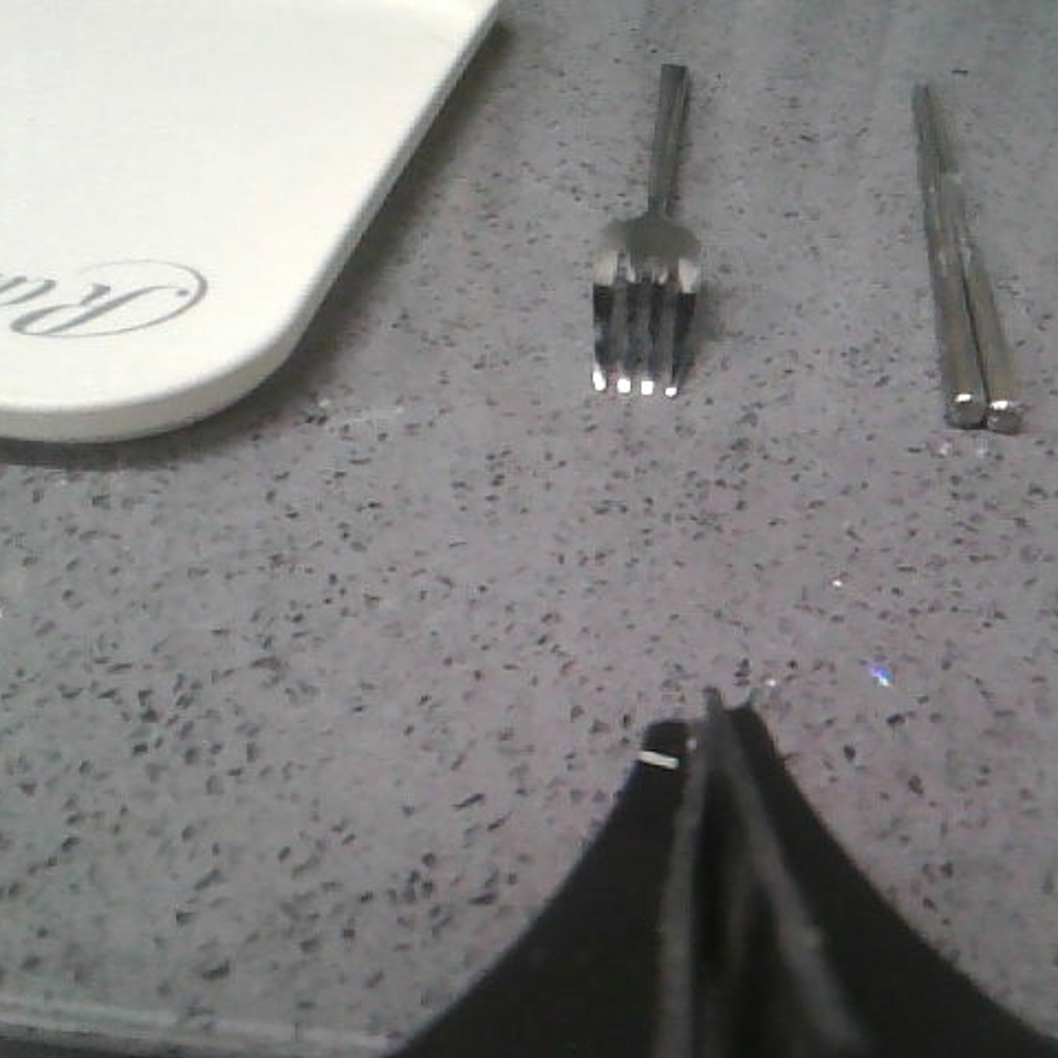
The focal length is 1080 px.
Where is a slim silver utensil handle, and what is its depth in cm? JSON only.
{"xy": [675, 76], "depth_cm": 35.1}
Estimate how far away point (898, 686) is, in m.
0.167
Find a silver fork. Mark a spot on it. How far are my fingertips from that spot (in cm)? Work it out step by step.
Where the fingertips would meet: at (717, 801), depth ≈ 11.7 cm
Silver fork: at (649, 254), depth ≈ 23.5 cm
Forward = object depth - fingertip depth = 23.5 - 11.7 = 11.8 cm
Right of the fingertips ≈ -1.2 cm
Down from the fingertips ≈ -8.6 cm
Distance = √(forward² + right² + down²) = √(11.8² + (-1.2)² + (-8.6)²) = 14.7 cm
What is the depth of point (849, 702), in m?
0.164
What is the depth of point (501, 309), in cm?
23.8
